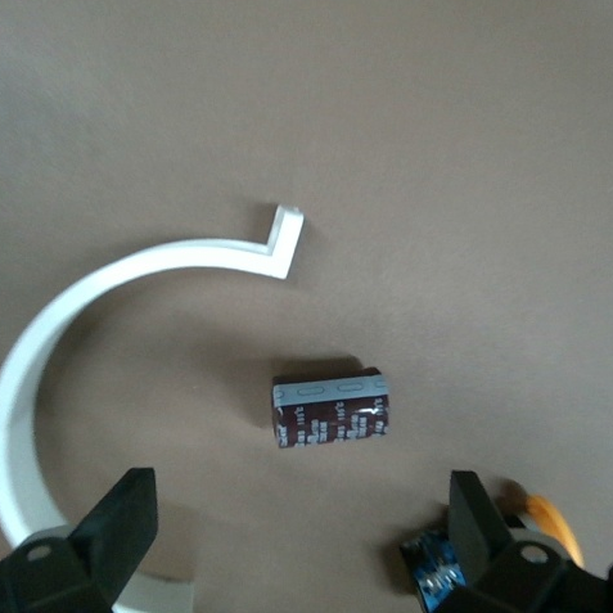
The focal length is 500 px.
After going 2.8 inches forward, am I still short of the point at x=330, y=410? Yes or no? no
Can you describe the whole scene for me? A small cylindrical part with printed markings lies on its side on a plain surface, next to a large curved piece with a bent end. Two dark gripper fingers reach in from the bottom of the view. Near the right finger, a small circuit-board-like part and a rounded orange object are partly hidden.
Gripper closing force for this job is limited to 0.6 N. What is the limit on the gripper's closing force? The closing force is limited to 0.6 N.
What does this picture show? It shows a gripper's view of a flat surface with a few small parts and a curved strip lying on it.
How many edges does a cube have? A cube has twelve edges.
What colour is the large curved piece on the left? The large curved piece is white.
